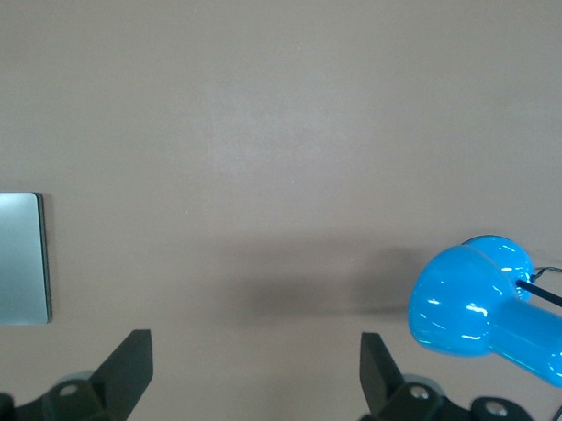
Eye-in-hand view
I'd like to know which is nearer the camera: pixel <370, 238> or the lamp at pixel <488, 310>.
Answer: lamp at pixel <488, 310>
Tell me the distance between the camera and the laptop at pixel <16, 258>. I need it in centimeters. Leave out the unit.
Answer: 55.5
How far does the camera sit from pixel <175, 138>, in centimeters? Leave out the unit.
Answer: 54.2
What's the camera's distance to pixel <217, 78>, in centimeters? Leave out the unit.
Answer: 53.2
